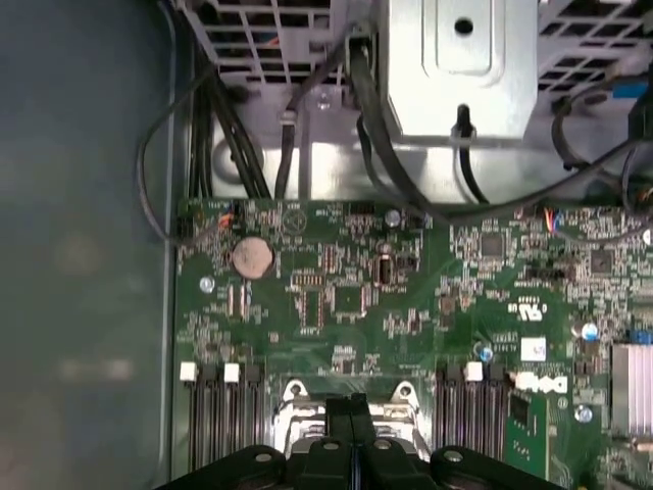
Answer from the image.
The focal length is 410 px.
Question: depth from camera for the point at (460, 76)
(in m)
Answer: 0.128 metres

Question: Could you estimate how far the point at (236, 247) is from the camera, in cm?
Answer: 20.2 centimetres

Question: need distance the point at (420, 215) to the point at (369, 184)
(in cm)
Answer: 3.4 centimetres

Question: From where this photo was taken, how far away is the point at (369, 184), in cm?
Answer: 22.2 centimetres

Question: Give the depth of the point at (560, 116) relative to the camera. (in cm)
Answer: 19.9 centimetres

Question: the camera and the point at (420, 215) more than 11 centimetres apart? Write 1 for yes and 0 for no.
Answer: 1

